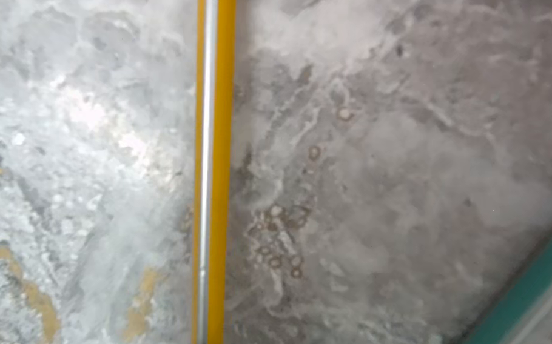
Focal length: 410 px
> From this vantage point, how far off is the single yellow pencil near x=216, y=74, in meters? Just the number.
0.077
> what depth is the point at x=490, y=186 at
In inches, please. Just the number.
3.6
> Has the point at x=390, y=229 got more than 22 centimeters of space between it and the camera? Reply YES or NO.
NO
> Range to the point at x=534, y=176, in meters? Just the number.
0.090
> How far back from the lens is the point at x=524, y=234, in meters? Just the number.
0.094
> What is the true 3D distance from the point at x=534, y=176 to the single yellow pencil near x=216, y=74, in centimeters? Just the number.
6.5
